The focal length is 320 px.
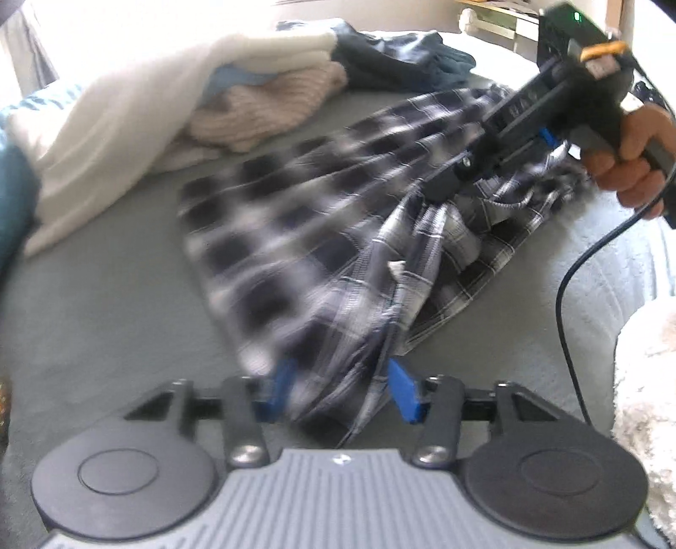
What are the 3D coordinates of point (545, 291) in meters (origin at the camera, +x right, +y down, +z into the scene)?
(0.192, -0.003, 0.252)

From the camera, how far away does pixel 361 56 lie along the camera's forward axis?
0.42 meters

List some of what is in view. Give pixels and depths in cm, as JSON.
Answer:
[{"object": "grey bed", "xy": [105, 295], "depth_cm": 27.4}]

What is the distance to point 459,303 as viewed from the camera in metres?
0.25

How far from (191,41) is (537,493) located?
50.2cm

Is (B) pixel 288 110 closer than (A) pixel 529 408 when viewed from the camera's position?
No

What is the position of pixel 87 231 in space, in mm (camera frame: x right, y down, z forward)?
(-353, -88, 338)

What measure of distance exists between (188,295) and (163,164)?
24.0cm

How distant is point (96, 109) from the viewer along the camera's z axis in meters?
0.29

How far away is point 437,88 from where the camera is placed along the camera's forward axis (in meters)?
0.47

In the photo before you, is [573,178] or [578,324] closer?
[578,324]

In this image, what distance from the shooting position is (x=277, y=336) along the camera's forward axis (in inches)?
8.99

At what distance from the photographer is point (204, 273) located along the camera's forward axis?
0.899ft

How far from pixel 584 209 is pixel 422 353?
1.022 feet

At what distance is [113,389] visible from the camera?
0.716 ft

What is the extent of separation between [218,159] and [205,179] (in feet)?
0.24

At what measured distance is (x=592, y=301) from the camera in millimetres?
240

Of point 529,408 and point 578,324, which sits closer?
point 529,408
